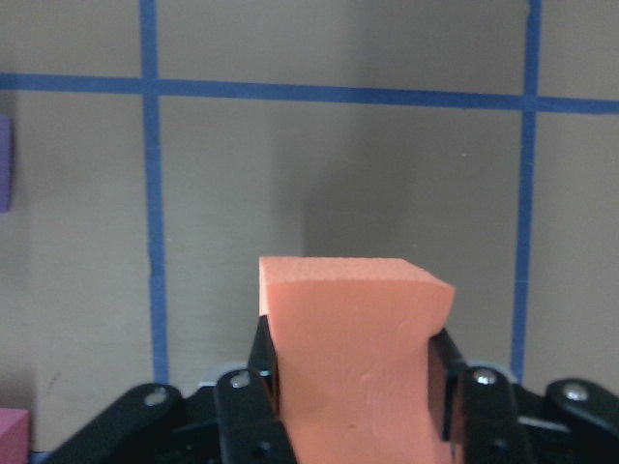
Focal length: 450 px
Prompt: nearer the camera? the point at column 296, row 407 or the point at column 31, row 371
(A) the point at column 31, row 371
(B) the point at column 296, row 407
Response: (B)

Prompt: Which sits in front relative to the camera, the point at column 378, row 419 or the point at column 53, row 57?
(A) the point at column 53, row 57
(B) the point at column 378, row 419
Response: (B)

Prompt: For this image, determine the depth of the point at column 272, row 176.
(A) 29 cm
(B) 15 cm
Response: (A)

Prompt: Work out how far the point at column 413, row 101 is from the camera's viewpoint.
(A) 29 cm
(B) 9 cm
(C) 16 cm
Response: (A)

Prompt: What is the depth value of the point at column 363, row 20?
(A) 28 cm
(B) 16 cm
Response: (A)

